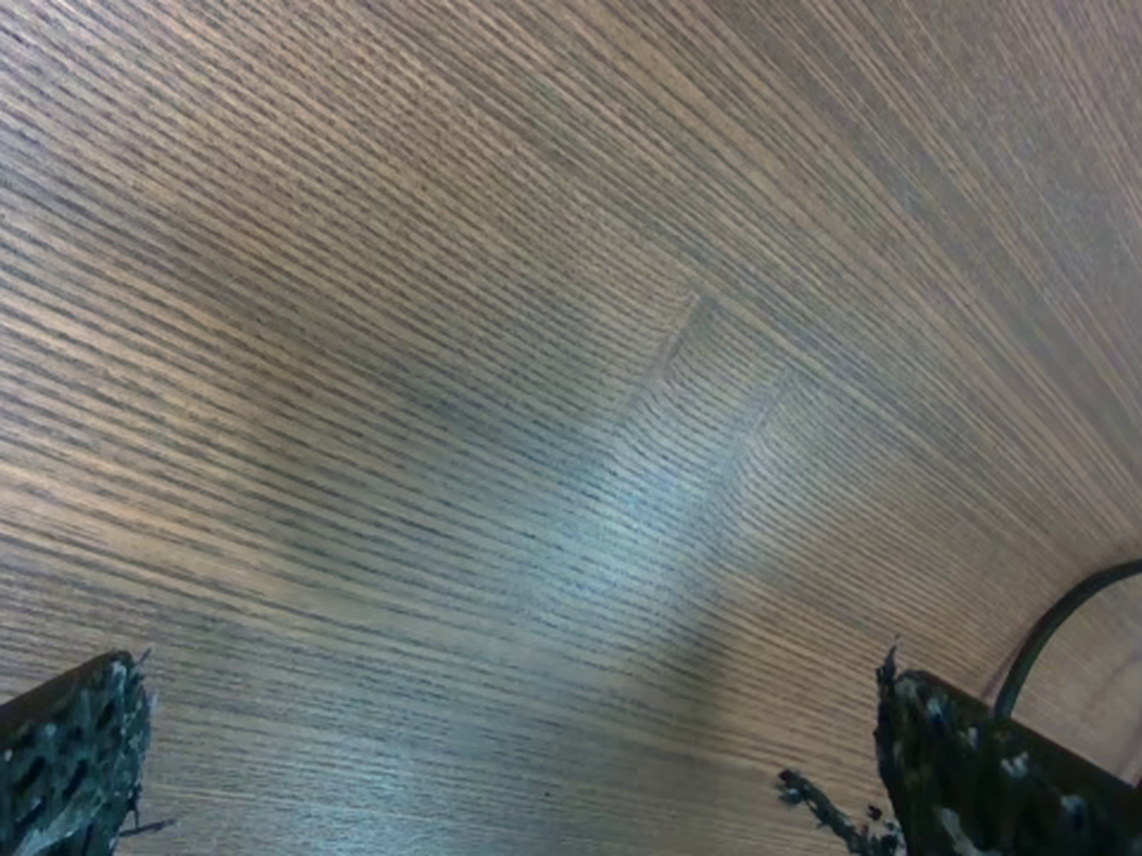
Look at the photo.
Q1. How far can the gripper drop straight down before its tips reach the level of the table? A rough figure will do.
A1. The drop is 6 cm.

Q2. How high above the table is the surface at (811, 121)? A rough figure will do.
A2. Its height is 0 cm.

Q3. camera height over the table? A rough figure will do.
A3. It's 13 cm up.

